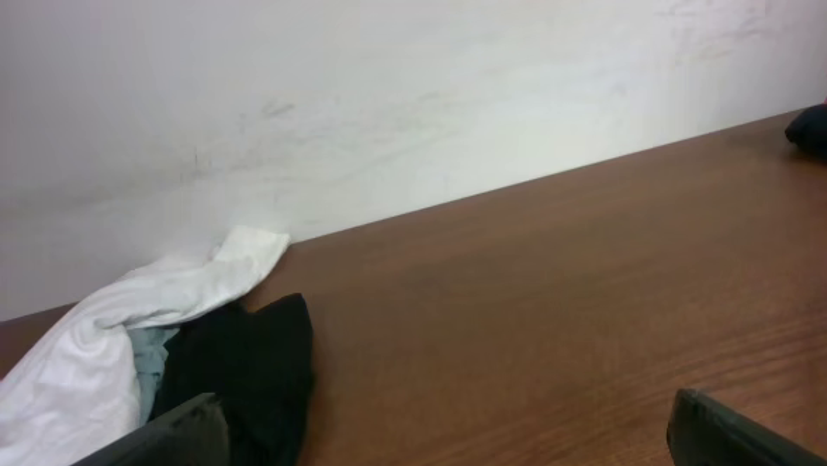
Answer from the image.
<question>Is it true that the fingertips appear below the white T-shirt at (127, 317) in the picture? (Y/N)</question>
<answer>Y.</answer>
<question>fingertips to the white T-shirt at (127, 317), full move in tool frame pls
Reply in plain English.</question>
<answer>The TCP reaches the white T-shirt at (127, 317) after a tool-frame translation of 11.5 in left, 6.3 in down and 10.7 in forward.</answer>
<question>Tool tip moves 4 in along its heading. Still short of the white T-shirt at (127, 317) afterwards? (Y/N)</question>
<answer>Y</answer>
